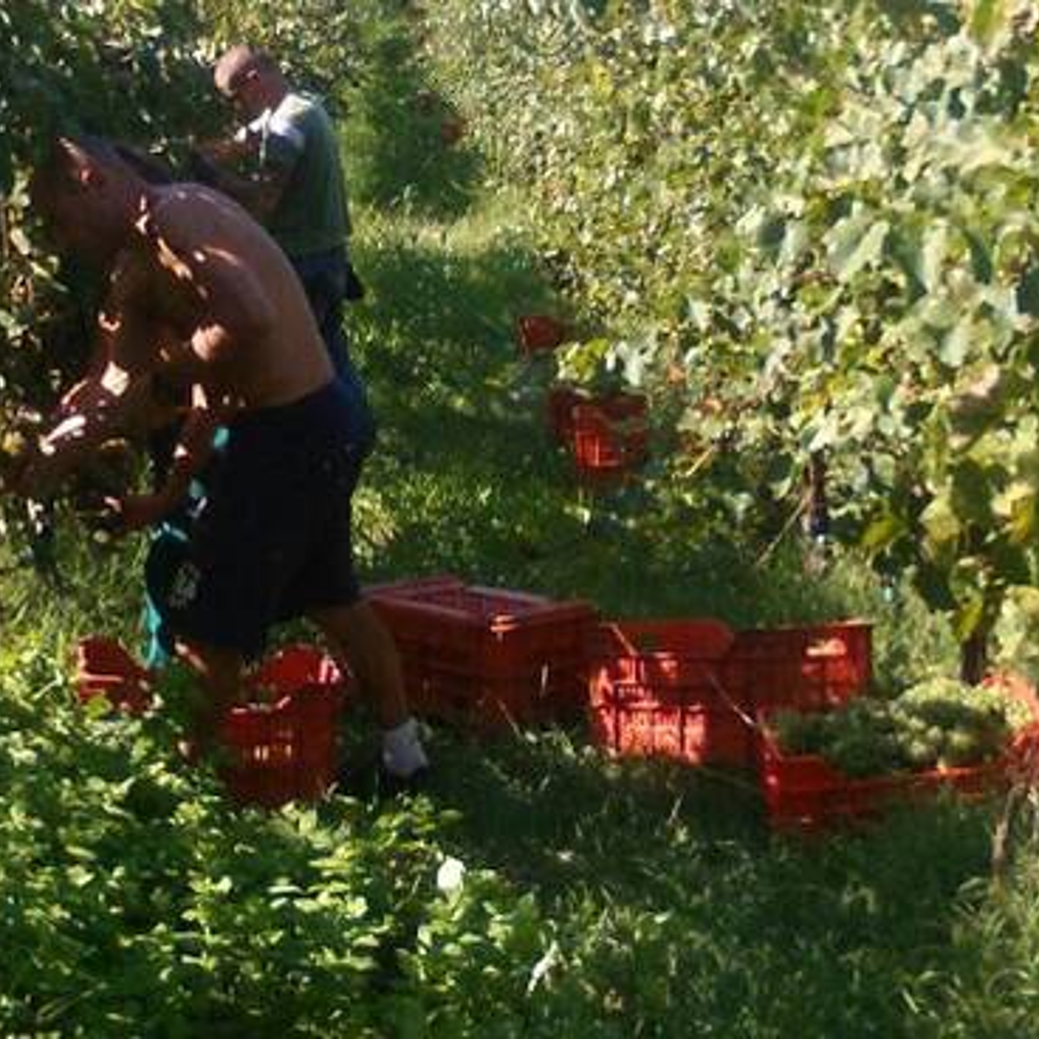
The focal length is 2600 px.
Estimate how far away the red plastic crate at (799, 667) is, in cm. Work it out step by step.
Endpoints: (725, 673), (873, 661)
True size ≈ 33.8 cm
Size in the image = √((873 − 725)² + (673 − 661)²) = 148 px
Distance = focal length × true size ÷ size in the image = 2600 × 33.8 ÷ 148 = 593.8 cm
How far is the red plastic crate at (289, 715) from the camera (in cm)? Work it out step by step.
Endpoints: (284, 646), (283, 805)
True size ≈ 32.4 cm
Size in the image = √((284 − 283)² + (805 − 646)²) = 159 px
Distance = focal length × true size ÷ size in the image = 2600 × 32.4 ÷ 159 = 529.8 cm
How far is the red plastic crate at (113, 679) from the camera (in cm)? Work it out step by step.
Endpoints: (74, 679), (150, 679)
True size ≈ 15.5 cm
Size in the image = 150 − 74 = 76 px
Distance = focal length × true size ÷ size in the image = 2600 × 15.5 ÷ 76 = 530.3 cm
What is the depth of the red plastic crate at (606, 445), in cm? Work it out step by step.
Endpoints: (596, 399), (596, 481)
True size ≈ 27.8 cm
Size in the image = 481 − 399 = 82 px
Distance = focal length × true size ÷ size in the image = 2600 × 27.8 ÷ 82 = 881.5 cm
